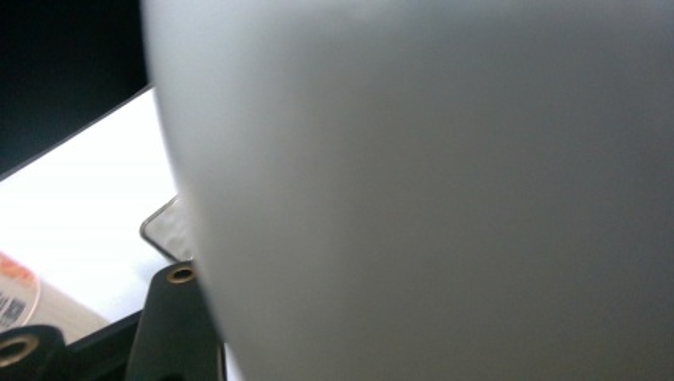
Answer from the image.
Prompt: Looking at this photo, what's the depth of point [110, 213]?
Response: 35.6 cm

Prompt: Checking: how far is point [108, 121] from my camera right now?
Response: 44.6 cm

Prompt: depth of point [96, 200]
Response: 36.7 cm

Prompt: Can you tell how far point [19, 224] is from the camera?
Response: 34.8 cm

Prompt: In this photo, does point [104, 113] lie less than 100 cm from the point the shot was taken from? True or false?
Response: true

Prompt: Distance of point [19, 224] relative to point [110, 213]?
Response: 8.8 cm

